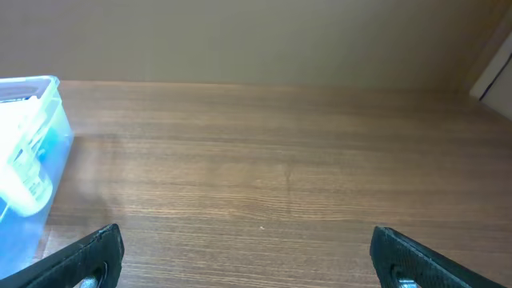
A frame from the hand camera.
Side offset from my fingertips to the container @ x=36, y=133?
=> Approximately 22.8 centimetres left.
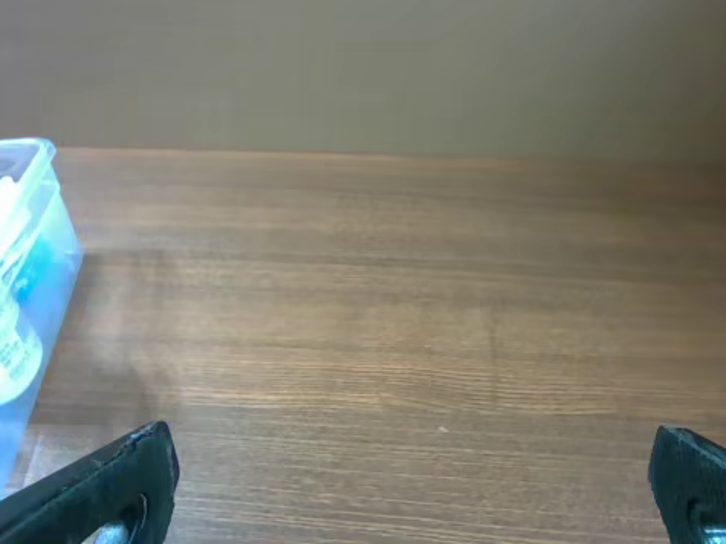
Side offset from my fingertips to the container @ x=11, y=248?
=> Approximately 22.8 centimetres left.
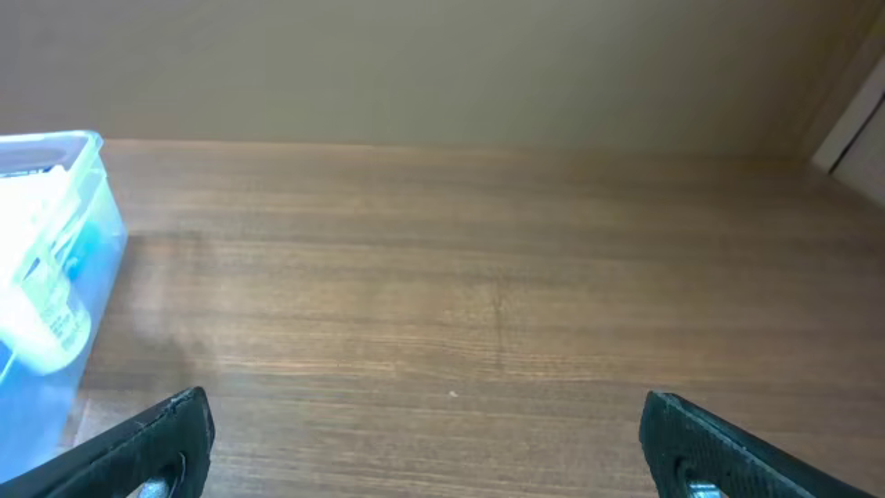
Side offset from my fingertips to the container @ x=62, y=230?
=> Approximately 22.8 centimetres left.
